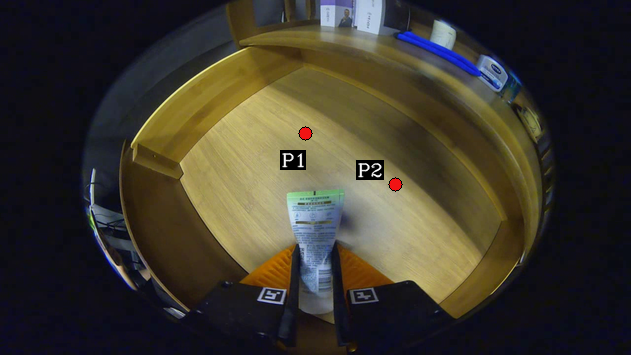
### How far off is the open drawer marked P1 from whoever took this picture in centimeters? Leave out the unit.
18.0

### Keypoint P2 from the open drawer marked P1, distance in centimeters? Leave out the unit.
12.0

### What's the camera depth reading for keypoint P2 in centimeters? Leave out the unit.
16.0

